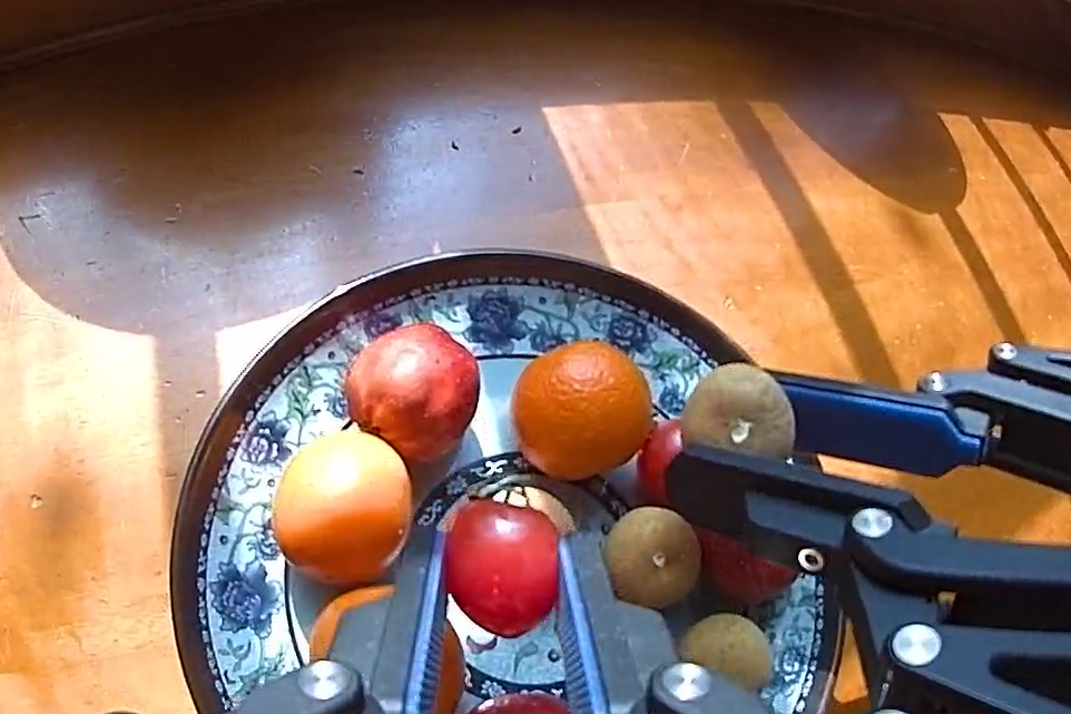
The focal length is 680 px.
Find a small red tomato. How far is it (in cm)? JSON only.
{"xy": [503, 565], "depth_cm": 11.1}
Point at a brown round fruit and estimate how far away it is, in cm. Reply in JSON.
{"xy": [736, 408], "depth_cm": 13.6}
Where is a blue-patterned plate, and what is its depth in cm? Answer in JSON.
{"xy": [256, 444], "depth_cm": 16.4}
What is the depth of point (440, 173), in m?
0.23
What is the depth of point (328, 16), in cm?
26.0
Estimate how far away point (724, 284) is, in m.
0.23
